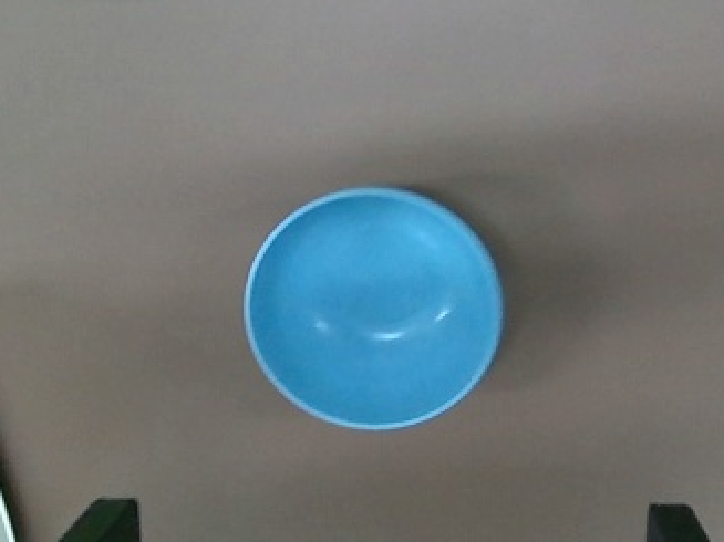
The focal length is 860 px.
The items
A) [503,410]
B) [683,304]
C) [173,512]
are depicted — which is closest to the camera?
[683,304]

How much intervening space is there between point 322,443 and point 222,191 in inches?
6.57

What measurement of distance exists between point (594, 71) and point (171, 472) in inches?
13.90

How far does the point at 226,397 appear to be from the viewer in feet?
1.766

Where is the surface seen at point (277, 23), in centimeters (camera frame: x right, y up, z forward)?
(-4.5, 13.5, 46.5)

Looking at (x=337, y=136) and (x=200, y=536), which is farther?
(x=200, y=536)

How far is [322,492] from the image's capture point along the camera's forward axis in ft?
1.812

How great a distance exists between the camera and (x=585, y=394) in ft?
1.687

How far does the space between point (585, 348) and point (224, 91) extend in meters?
0.256

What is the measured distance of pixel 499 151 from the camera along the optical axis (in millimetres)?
474

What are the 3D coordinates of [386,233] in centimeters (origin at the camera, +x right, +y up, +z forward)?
(1.4, 2.1, 48.0)

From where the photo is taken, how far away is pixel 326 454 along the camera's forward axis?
0.544 metres

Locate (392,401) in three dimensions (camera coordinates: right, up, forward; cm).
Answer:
(1.8, -7.2, 48.6)

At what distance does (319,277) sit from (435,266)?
0.065m

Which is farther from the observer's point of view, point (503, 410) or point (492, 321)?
point (503, 410)

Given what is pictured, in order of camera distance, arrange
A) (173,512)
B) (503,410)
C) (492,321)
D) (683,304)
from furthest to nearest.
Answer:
1. (173,512)
2. (503,410)
3. (683,304)
4. (492,321)

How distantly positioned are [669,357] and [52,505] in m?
0.395

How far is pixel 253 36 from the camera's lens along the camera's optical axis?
1.536ft

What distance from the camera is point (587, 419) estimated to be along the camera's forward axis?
0.519m

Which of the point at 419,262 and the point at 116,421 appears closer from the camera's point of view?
the point at 419,262

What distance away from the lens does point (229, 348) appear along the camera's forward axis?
52.8 cm

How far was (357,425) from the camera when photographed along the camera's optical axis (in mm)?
478

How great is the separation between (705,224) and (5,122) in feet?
1.315
